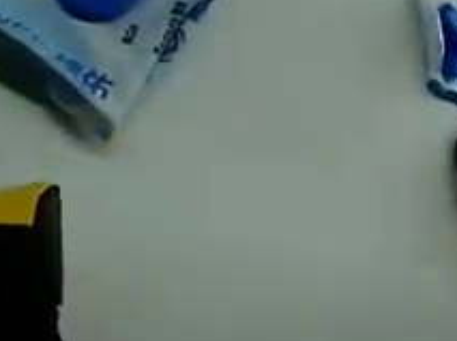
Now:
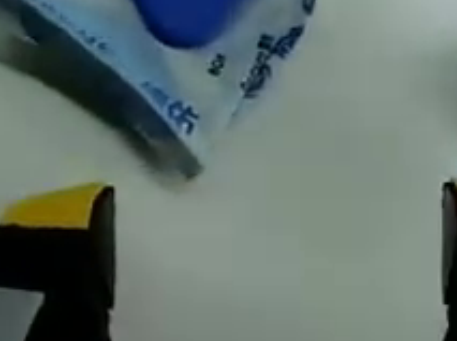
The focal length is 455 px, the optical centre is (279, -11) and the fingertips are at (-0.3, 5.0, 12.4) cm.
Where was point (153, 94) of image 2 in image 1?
[67, 65]
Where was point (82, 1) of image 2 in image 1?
out of view
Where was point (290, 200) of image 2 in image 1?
[217, 156]
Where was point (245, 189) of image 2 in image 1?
[169, 149]
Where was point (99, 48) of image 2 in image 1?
[13, 27]
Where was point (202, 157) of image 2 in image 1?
[117, 120]
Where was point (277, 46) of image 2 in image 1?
[192, 11]
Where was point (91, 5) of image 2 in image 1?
out of view
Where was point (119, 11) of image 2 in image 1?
out of view
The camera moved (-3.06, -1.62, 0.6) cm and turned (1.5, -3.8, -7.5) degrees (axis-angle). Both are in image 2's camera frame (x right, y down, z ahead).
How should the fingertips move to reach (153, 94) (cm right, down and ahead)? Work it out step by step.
Same point in image 1: (67, 65)
Lens distortion: too large to triangulate
Estimated depth ≈ 17.0 cm
Right of the camera ≈ -5.0 cm
Down from the camera ≈ 4.1 cm
From the fingertips = (right, down, depth) - fingertips = (-5.0, 4.1, 17.0) - (-0.3, 5.0, 12.4) = (-4.7, -0.9, 4.6) cm
Would closing now pinch that exact spot? no
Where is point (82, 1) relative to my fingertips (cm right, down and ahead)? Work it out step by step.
Same point in image 1: out of view, so can't triangulate
Estimated depth ≈ 17.8 cm
Right of the camera ≈ -8.3 cm
Down from the camera ≈ 0.5 cm
From the fingertips = (right, down, depth) - fingertips = (-8.3, 0.5, 17.8) - (-0.3, 5.0, 12.4) = (-8.0, -4.5, 5.4) cm
Would closing now pinch that exact spot? no
